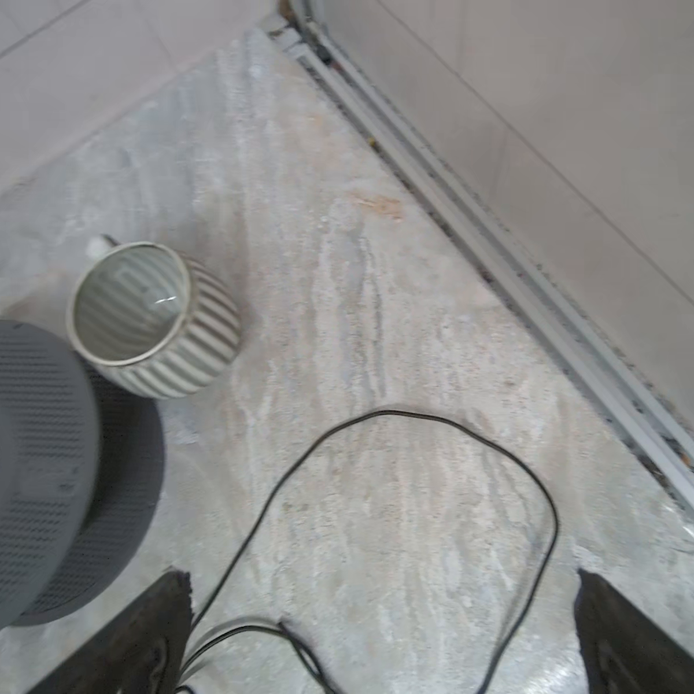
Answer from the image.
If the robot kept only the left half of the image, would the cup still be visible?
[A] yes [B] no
[A]

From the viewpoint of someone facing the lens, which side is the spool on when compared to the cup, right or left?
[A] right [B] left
[A]

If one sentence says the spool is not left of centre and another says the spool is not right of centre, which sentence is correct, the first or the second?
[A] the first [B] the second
[B]

